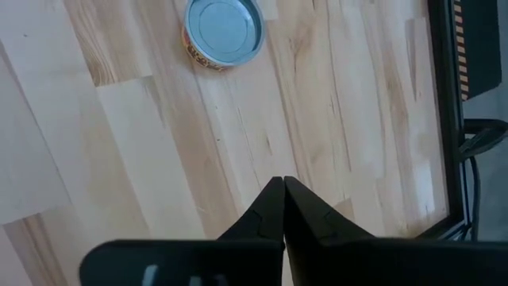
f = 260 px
How far is the fingertip position from the orange-yellow-green label at (203, 60)? (in millimetres) Digits only.
149

how far to the shelved can at (223, 28) from the fingertips
(in millimetres) Digits only.
161

